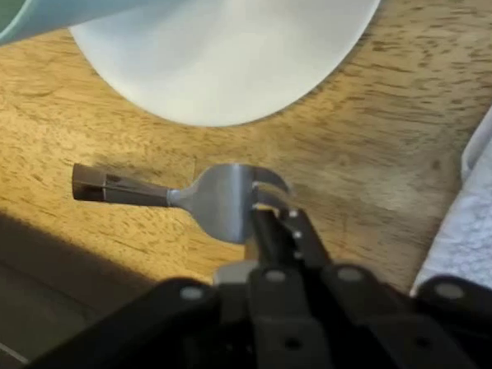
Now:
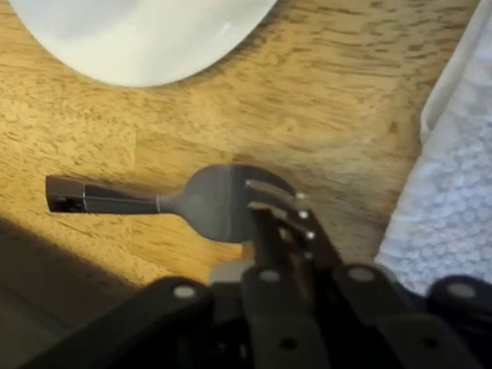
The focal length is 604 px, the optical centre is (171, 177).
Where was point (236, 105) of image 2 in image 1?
[293, 142]
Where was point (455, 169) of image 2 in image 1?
[491, 201]
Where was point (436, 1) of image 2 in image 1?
[475, 65]
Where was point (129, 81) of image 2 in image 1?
[197, 121]
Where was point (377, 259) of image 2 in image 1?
[421, 273]
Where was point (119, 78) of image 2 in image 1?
[188, 118]
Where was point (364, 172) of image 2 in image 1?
[410, 202]
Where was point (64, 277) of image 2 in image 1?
[130, 292]
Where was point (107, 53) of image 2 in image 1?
[174, 95]
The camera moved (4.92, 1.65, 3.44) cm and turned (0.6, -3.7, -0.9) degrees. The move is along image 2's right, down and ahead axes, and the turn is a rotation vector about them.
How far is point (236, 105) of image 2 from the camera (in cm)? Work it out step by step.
Same point in image 1: (293, 142)
Lens distortion: small
Corrected for the turn = (293, 142) rotated by (-0.6, 3.7, 0.9) degrees = (335, 150)
Parallax in x = 335 - 236 = 99 px
Pixels from centre = 335 - 171 = 164 px
Depth = (focal length * move right - pixels from centre * move ahead) / parallax = (604 * 4.92 - 164 * 3.44) / 99 = (2971.68 - 564.16) / 99 = 2407.52 / 99 = 24.3 cm
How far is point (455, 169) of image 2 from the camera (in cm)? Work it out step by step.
Same point in image 1: (491, 201)
Lens distortion: small
Corrected for the turn = (491, 201) rotated by (-0.6, 3.7, 0.9) degrees = (542, 214)
Parallax in x = 542 - 455 = 87 px
Pixels from centre = 542 - 171 = 371 px
Depth = (focal length * move right - pixels from centre * move ahead) / parallax = (604 * 4.92 - 371 * 3.44) / 87 = (2971.68 - 1276.24) / 87 = 1695.44 / 87 = 19.5 cm
